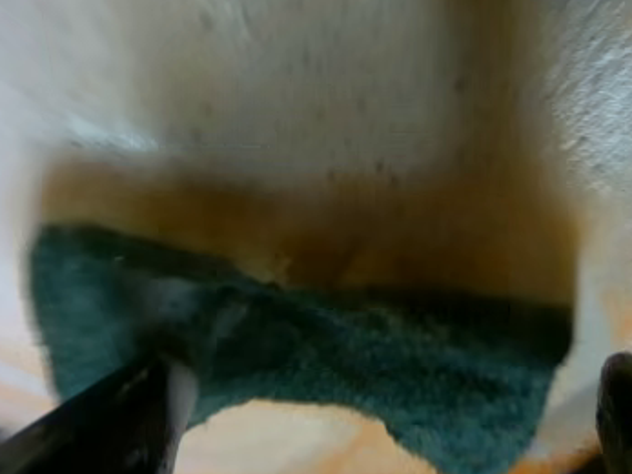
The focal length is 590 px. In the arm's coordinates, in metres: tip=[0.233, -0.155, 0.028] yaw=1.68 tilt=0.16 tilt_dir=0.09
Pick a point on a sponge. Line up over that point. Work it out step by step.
Sponge: at (438, 361)
Where the gripper would land: (385, 356)
Offset right in the picture ~ 0.008 m
Offset up in the picture ~ -0.001 m
Picture right, in the arm's axes = (cos(yaw), sin(yaw)) = (cos(1.68), sin(1.68)) = (-0.109, 0.994)
Picture up, in the arm's axes = (-sin(yaw), cos(yaw)) = (-0.994, -0.109)
Move = offset right * picture right + offset up * picture up = 0.008 * (-0.109, 0.994) + (-0.001) * (-0.994, -0.109) = (0.000, 0.008) m
Goal = tip + move = (0.233, -0.155) + (0.000, 0.008) = (0.233, -0.147) m
Distance to move = sqrt(0.000**2 + 0.008**2) = 0.008 m
Lined up before moving (within 0.02 m)? 0.008 < 0.02, so yes
